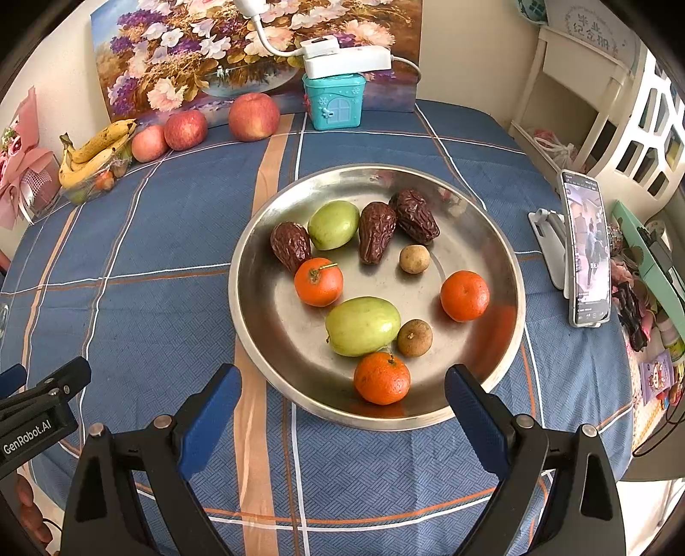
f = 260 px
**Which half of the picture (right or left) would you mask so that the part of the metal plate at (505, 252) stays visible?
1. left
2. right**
1. left

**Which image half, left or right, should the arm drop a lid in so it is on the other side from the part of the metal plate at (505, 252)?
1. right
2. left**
2. left

